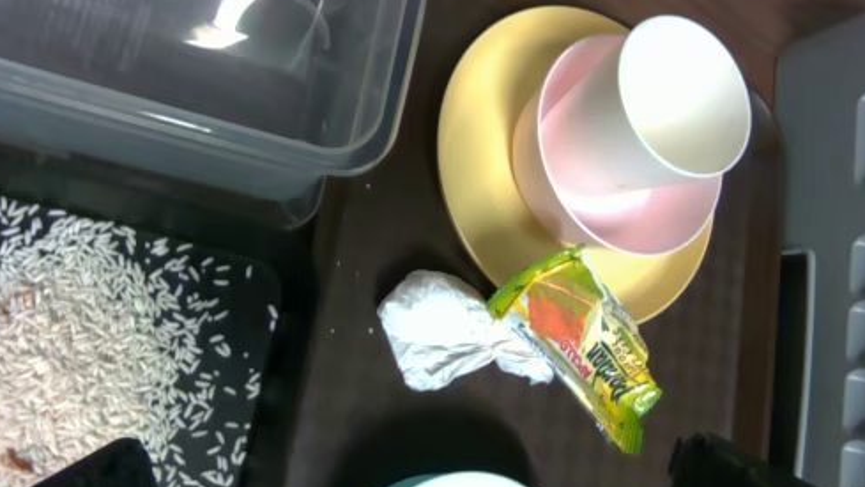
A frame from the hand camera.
> After rotating the image 180 degrees, would the snack wrapper be shown lower than the white cup?
no
> If one sentence says the white cup is not left of centre and another says the white cup is not right of centre, which sentence is wrong, the second or the first?
the second
